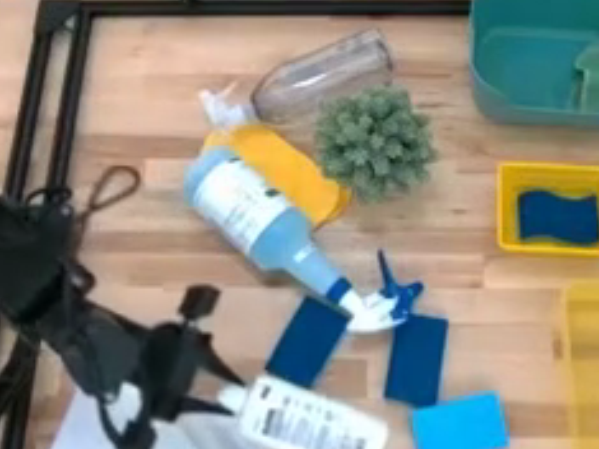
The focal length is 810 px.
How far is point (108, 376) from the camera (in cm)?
70.6
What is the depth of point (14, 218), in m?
0.900
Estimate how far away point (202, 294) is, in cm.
83.6
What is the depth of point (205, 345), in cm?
83.2
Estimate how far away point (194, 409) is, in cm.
82.3
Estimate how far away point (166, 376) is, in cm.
74.8
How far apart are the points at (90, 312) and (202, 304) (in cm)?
12.2
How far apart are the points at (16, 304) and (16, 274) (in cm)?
2.8
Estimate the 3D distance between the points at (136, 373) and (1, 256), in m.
0.167
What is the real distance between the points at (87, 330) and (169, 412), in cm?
15.5
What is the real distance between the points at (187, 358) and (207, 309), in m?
0.076
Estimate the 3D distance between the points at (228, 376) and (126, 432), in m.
0.113
